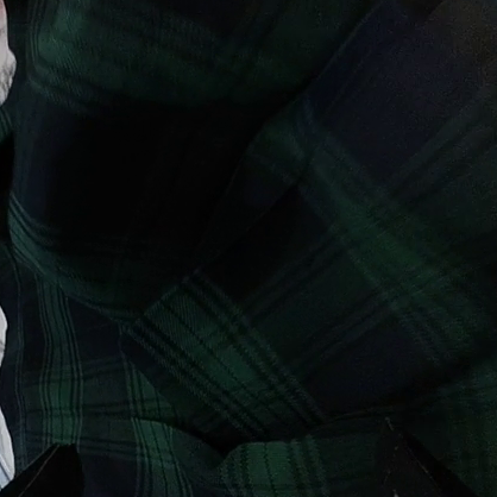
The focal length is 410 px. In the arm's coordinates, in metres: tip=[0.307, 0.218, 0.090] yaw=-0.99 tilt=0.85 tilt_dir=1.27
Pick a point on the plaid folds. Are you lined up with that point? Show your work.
Plaid folds: at (250, 251)
Where the gripper would land, going straight down: (309, 421)
Offset right in the picture ≈ -0.017 m
Offset up in the picture ≈ 0.064 m
Picture right, in the arm's axes = (cos(yaw), sin(yaw)) = (cos(-0.99), sin(-0.99)) = (0.549, -0.836)
Picture up, in the arm's axes = (-sin(yaw), cos(yaw)) = (0.836, 0.549)
Move = offset right × picture right + offset up × picture up = -0.017 × (0.549, -0.836) + 0.064 × (0.836, 0.549) = (0.044, 0.049) m
New position = tip + move = (0.307, 0.218) + (0.044, 0.049) = (0.351, 0.267) m
Length of the move = √(0.044² + 0.049²) = 0.066 m
Lined up (within 0.02 m)? 0.066 ≥ 0.02, so no
